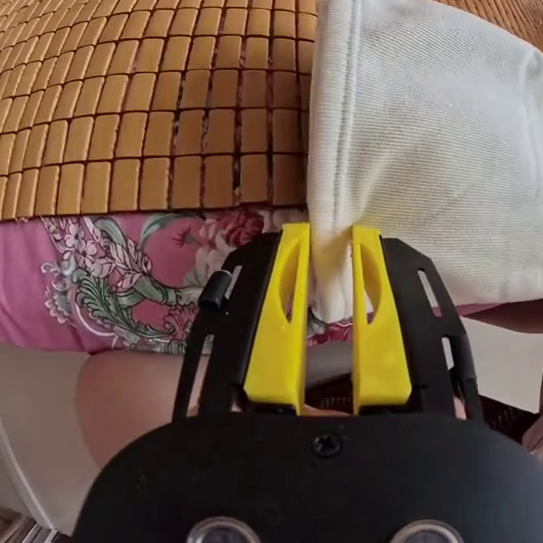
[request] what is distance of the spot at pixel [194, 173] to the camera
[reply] Around 18.9 cm
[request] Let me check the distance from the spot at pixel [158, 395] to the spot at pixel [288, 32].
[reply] Around 31.4 cm
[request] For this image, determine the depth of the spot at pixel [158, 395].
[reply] Around 19.9 cm
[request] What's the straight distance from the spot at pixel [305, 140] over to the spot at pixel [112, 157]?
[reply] Around 14.6 cm
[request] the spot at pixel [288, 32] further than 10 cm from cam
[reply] Yes
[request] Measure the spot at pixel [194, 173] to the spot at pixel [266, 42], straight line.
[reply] Around 13.3 cm
